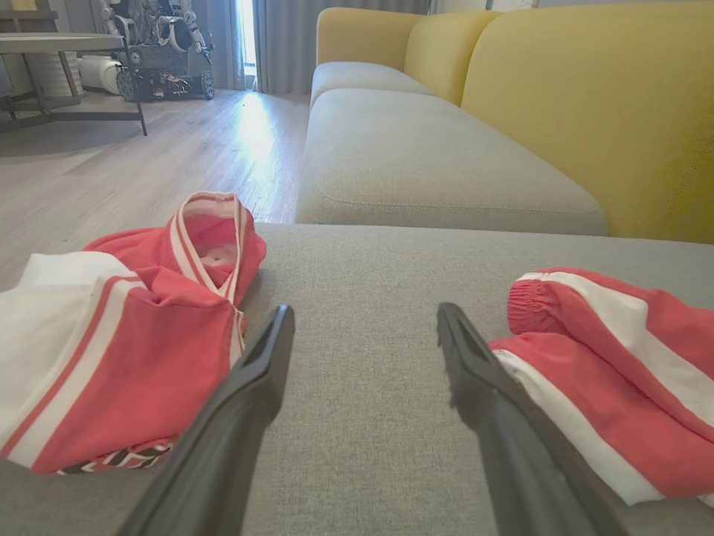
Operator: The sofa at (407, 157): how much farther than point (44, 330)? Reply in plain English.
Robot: The gap is 21.2 inches.
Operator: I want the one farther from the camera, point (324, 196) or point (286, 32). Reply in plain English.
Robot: That would be point (286, 32).
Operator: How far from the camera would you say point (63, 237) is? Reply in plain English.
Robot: I'd estimate 41.7 inches.
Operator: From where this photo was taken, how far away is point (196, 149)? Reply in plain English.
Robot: 73.1 inches or so.
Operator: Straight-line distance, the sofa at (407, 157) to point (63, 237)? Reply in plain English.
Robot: It's about 40.5 inches.
